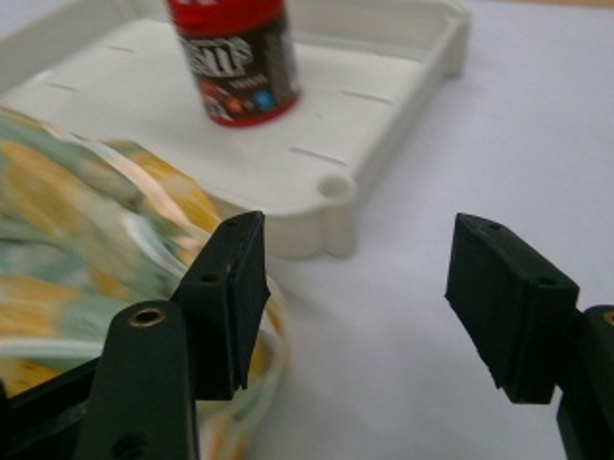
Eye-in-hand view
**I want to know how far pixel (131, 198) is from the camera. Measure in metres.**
0.148 m

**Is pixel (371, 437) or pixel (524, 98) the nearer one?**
Pixel (371, 437)

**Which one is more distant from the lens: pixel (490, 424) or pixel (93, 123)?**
Pixel (93, 123)

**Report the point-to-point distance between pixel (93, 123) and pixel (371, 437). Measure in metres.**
0.267 m

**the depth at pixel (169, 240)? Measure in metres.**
0.137 m

